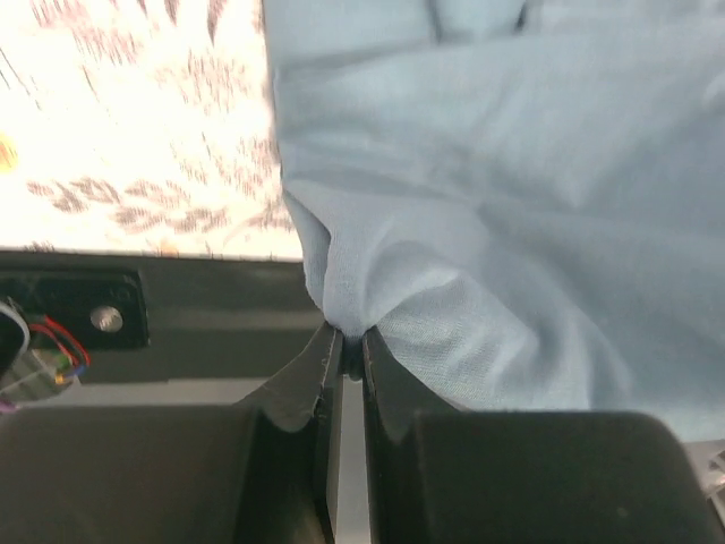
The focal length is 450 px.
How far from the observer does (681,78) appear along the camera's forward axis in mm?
241

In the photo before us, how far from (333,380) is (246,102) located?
17.9 cm

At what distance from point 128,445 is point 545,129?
0.257 meters

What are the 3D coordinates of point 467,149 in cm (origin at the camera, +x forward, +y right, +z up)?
(23.9, 6.1, 6.8)

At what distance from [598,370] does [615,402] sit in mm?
16

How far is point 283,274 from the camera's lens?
30.9 cm

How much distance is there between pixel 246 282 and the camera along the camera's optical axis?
30.7 cm

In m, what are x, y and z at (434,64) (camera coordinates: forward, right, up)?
(0.223, 0.041, 0.107)

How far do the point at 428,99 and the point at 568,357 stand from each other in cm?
14.6

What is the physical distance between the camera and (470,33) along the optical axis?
0.221m

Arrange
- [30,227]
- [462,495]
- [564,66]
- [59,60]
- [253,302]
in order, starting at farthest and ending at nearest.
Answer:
1. [253,302]
2. [30,227]
3. [564,66]
4. [59,60]
5. [462,495]

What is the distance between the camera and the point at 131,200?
0.257 m

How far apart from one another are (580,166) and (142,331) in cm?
30.3

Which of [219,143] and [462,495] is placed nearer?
[462,495]

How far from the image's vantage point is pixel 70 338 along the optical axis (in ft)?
1.013

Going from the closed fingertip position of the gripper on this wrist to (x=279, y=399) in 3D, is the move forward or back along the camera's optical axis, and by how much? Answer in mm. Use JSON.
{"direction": "back", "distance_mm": 68}

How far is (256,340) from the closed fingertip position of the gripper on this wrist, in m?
0.210

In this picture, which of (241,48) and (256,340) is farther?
(256,340)

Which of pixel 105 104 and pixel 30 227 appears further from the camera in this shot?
pixel 30 227

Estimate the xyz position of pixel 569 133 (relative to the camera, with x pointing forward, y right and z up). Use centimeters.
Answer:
(24.2, 11.8, 7.8)

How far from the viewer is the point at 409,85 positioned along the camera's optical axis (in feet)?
0.740

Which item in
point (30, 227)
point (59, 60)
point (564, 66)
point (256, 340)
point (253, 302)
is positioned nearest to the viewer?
point (59, 60)

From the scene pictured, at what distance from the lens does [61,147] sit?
0.233 metres

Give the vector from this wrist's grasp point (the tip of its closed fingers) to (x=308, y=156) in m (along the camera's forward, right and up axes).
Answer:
(0.079, -0.022, 0.079)

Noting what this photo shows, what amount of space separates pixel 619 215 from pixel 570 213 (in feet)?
0.091

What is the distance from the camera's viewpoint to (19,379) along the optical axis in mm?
328

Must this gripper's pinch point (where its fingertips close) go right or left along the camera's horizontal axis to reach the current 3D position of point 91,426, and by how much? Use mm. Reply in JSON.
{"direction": "left", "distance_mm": 18}
